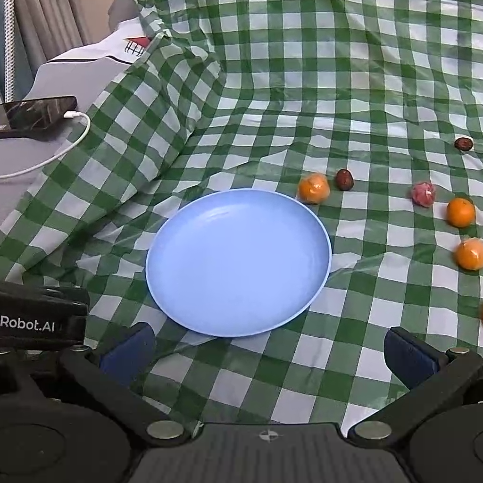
**If the arm must stay on the far side of the pink fruit seen at (423, 191) from the phone, which side of the pink fruit seen at (423, 191) should it be on, right or left?**
right

**Which way would you flick the phone, left or right from the camera's view, to shrink its gap to the pink fruit seen at (423, 191)?**
right

